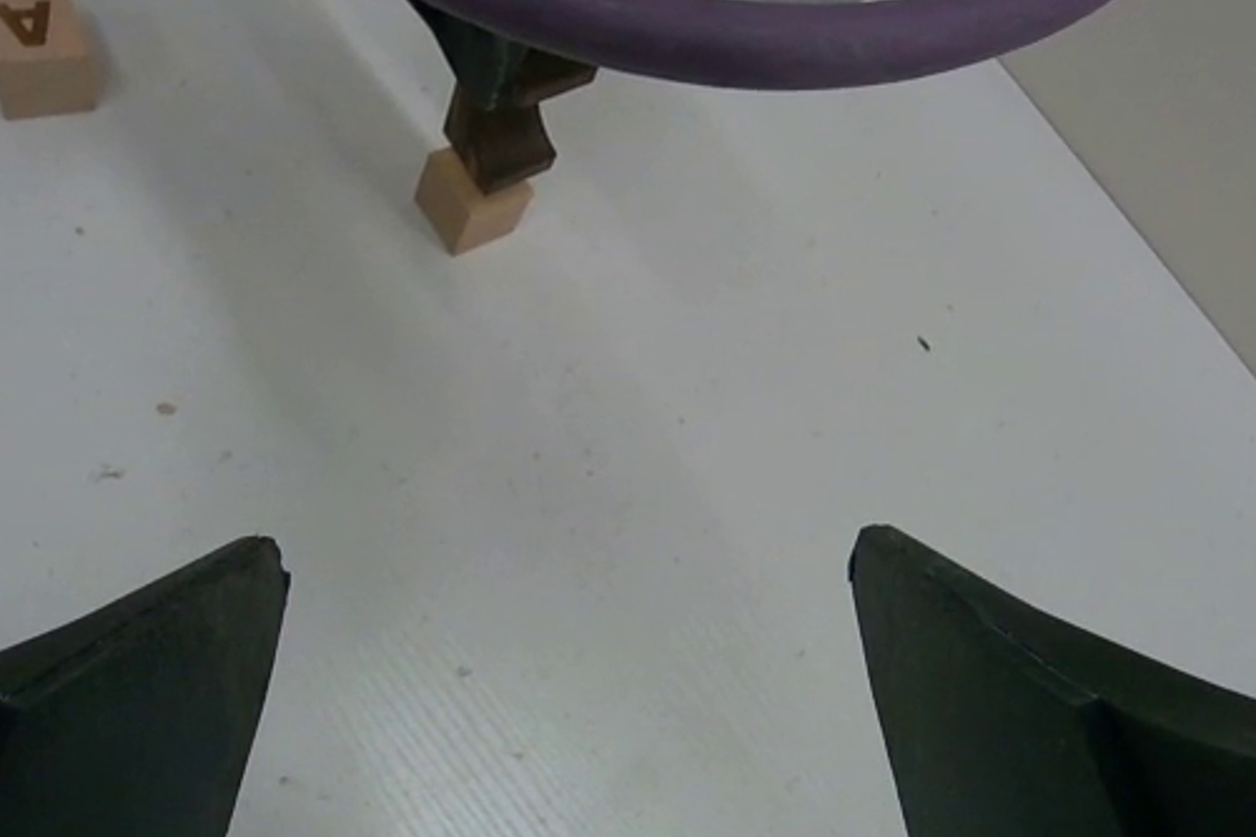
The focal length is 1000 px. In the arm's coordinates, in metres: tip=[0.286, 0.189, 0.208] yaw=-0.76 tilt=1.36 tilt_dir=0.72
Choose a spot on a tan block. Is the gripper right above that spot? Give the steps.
Tan block: at (465, 216)
Where the gripper would land: (361, 742)
Offset right in the picture ≈ 0.015 m
Offset up in the picture ≈ 0.182 m
Picture right, in the arm's axes = (cos(yaw), sin(yaw)) = (cos(-0.76), sin(-0.76)) = (0.725, -0.689)
Picture up, in the arm's axes = (-sin(yaw), cos(yaw)) = (0.689, 0.725)
Move = offset right * picture right + offset up * picture up = 0.015 * (0.725, -0.689) + 0.182 * (0.689, 0.725) = (0.136, 0.122) m
Target = tip + move = (0.286, 0.189) + (0.136, 0.122) = (0.422, 0.311) m
Distance to move = sqrt(0.136^2 + 0.122^2) = 0.183 m
Lined up (within 0.02 m)? 0.183 >= 0.02, so no
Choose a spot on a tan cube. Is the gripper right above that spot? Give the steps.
Tan cube: at (41, 66)
Where the gripper would land: (361, 742)
Offset right in the picture ≈ -0.130 m
Offset up in the picture ≈ 0.202 m
Picture right, in the arm's axes = (cos(yaw), sin(yaw)) = (cos(-0.76), sin(-0.76)) = (0.725, -0.689)
Picture up, in the arm's axes = (-sin(yaw), cos(yaw)) = (0.689, 0.725)
Move = offset right * picture right + offset up * picture up = -0.130 * (0.725, -0.689) + 0.202 * (0.689, 0.725) = (0.045, 0.236) m
Target = tip + move = (0.286, 0.189) + (0.045, 0.236) = (0.331, 0.425) m
Distance to move = sqrt(0.045^2 + 0.236^2) = 0.240 m
Lined up (within 0.02 m)? 0.240 >= 0.02, so no
